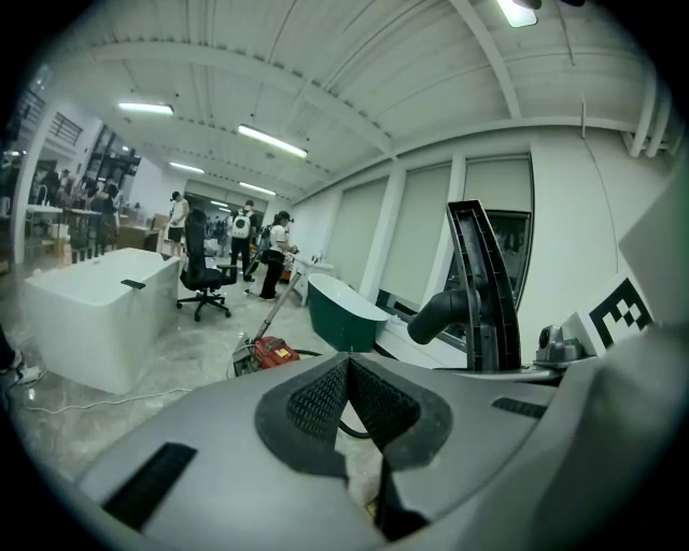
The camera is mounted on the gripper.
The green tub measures three feet across.
